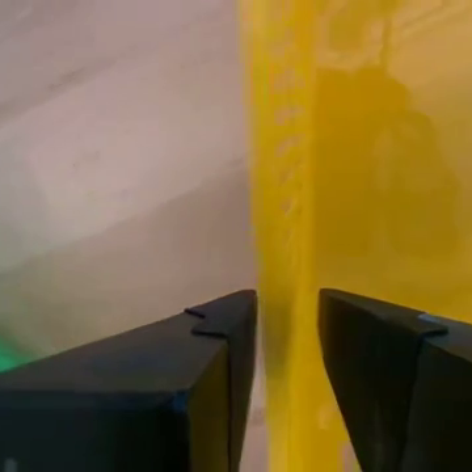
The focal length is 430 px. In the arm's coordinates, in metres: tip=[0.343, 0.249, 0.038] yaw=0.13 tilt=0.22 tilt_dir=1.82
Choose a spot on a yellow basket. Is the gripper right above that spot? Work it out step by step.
Yellow basket: at (456, 118)
Spot straight below the gripper: (282, 300)
Error right in the picture ~ 0.048 m
Error up in the picture ~ 0.051 m
Picture right, in the arm's axes = (cos(yaw), sin(yaw)) = (cos(0.13), sin(0.13)) = (0.992, 0.130)
Picture up, in the arm's axes = (-sin(yaw), cos(yaw)) = (-0.130, 0.992)
Move = error right * picture right + error up * picture up = 0.048 * (0.992, 0.130) + 0.051 * (-0.130, 0.992) = (0.041, 0.057) m
Goal = tip + move = (0.343, 0.249) + (0.041, 0.057) = (0.384, 0.306) m
Length of the move = sqrt(0.041**2 + 0.057**2) = 0.070 m
Lined up (within 0.02 m)? 0.070 >= 0.02, so no
